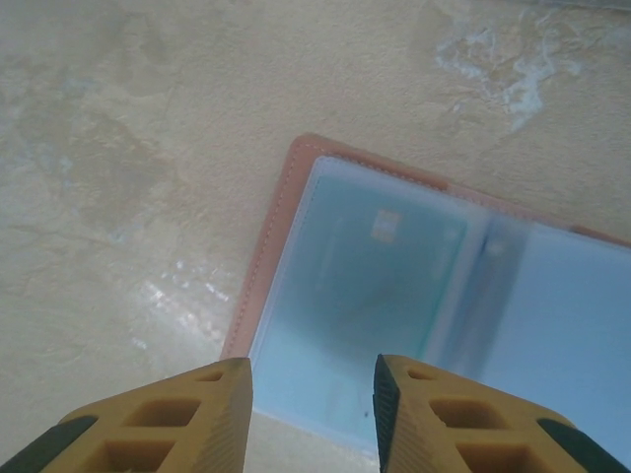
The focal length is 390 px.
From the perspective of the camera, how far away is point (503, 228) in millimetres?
135

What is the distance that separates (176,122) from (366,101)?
0.244ft

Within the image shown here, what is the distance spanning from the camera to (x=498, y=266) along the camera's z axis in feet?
0.439

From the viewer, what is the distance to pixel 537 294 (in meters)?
0.132

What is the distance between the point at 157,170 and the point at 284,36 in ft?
0.236

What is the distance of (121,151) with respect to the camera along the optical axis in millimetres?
157

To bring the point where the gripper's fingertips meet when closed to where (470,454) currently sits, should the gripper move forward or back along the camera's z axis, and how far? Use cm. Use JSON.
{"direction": "back", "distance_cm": 3.4}

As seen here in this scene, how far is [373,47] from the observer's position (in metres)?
0.141

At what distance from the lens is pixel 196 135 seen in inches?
6.01

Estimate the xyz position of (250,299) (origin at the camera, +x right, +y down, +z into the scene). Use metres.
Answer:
(-0.024, 0.025, 0.152)

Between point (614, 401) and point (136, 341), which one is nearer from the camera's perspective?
point (614, 401)

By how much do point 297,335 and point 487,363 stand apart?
0.067 meters

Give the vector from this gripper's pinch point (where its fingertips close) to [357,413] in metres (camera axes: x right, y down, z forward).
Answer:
(0.015, 0.031, 0.046)

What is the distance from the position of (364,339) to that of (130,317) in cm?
9.6

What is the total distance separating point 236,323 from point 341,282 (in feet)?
0.152

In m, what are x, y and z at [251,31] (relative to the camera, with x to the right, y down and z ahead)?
(-0.023, -0.078, 0.148)

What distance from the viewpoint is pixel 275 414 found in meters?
0.145

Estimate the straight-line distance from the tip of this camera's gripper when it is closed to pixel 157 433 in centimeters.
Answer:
4.2

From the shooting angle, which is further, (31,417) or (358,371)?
(31,417)

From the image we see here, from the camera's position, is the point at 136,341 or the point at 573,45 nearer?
the point at 573,45

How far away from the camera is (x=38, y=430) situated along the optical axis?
169 mm

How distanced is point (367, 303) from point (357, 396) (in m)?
0.034

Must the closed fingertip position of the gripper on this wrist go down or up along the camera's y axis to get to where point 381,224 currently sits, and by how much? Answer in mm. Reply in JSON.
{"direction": "up", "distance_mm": 37}

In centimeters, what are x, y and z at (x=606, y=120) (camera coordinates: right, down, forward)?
(10.0, -3.9, 13.1)

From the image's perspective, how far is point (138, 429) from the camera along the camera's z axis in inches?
2.39
